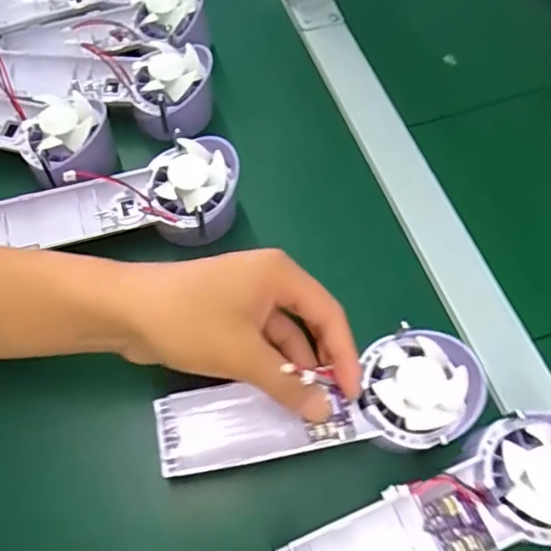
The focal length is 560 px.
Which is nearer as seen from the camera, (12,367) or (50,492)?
(12,367)

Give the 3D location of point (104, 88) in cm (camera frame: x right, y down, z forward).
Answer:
(-13.1, -14.3, 41.4)

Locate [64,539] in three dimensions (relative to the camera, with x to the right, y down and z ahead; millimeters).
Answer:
(-165, 205, 435)

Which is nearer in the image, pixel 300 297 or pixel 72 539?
pixel 300 297

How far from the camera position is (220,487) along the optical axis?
449mm

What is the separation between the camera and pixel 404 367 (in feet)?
1.026

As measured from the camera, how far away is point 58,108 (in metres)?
0.363

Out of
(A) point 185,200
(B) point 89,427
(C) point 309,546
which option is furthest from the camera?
(B) point 89,427

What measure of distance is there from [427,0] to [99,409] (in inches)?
21.36

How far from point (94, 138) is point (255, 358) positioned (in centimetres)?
18.8

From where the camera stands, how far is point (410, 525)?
0.311m

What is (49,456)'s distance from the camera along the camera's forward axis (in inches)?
16.63

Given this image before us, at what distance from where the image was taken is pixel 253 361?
0.927ft

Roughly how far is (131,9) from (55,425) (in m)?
0.329

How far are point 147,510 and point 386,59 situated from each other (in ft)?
1.798

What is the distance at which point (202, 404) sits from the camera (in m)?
0.315

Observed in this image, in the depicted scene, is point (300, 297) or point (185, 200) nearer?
point (300, 297)

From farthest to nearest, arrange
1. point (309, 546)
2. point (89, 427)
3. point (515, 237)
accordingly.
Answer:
point (515, 237)
point (89, 427)
point (309, 546)

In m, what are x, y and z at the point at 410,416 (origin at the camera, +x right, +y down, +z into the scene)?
(0.072, 0.076, 0.310)

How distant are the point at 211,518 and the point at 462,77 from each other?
60.4 cm

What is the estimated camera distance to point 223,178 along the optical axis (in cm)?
36.3

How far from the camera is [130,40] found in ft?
1.396

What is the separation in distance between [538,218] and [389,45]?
25.6cm
